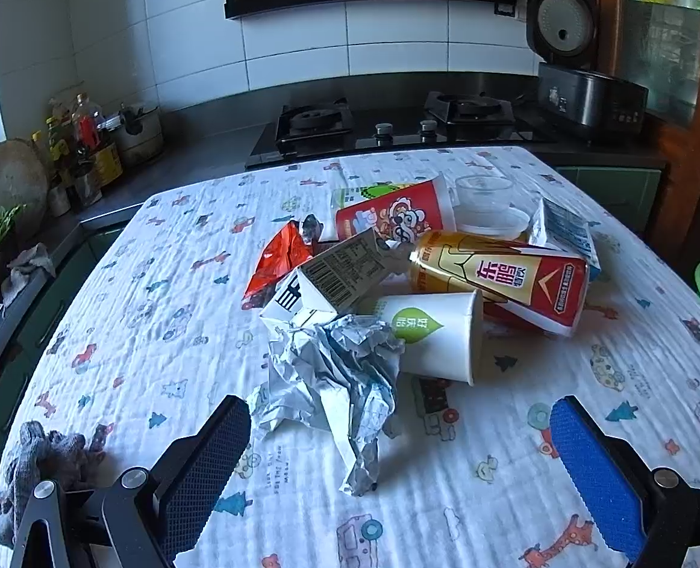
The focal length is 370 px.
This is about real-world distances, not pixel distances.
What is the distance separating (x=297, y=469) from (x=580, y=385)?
0.711 ft

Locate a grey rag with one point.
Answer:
(46, 457)

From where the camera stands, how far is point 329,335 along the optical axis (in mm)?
218

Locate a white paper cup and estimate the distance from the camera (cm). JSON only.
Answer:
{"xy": [437, 343], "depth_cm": 22.4}

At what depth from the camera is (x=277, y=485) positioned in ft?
0.700

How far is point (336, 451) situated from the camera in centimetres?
23.0

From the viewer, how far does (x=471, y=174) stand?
1.880ft

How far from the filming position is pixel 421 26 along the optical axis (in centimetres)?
96.6

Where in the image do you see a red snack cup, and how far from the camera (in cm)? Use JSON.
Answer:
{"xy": [398, 210], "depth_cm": 34.9}

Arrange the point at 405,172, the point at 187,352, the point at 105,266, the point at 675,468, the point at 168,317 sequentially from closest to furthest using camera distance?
the point at 675,468 < the point at 187,352 < the point at 168,317 < the point at 105,266 < the point at 405,172

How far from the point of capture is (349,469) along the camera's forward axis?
197 mm

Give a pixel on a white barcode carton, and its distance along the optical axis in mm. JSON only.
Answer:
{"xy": [332, 274], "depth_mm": 250}

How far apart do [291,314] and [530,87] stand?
1279 mm

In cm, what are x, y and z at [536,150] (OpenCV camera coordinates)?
(41.3, -31.0, 72.8)

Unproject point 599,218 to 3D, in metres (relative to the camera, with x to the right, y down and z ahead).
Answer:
(0.346, -0.096, 0.430)

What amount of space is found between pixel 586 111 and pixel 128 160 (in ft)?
4.152

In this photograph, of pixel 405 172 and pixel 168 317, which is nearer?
pixel 168 317

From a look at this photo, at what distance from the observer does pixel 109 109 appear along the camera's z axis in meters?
1.001

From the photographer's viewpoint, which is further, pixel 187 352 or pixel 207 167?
pixel 207 167

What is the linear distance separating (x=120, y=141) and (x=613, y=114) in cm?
133.4

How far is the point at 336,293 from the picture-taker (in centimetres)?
24.1

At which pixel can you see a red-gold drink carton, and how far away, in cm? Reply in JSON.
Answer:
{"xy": [503, 277], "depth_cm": 26.2}

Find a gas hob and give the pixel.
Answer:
(392, 126)
